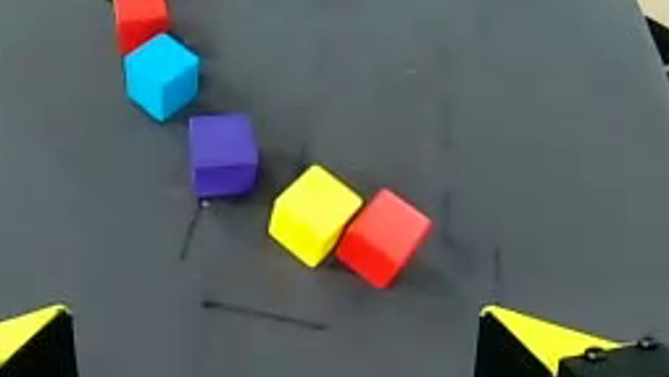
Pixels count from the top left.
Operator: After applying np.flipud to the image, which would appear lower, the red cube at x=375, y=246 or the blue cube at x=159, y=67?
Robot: the blue cube
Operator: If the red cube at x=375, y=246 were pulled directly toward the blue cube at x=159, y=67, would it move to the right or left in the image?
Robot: left
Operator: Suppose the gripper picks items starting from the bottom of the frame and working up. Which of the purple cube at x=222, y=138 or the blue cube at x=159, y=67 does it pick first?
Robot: the purple cube
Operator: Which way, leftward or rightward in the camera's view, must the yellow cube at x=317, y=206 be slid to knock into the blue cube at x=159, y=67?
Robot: leftward
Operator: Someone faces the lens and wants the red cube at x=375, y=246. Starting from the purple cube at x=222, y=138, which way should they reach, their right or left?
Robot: left
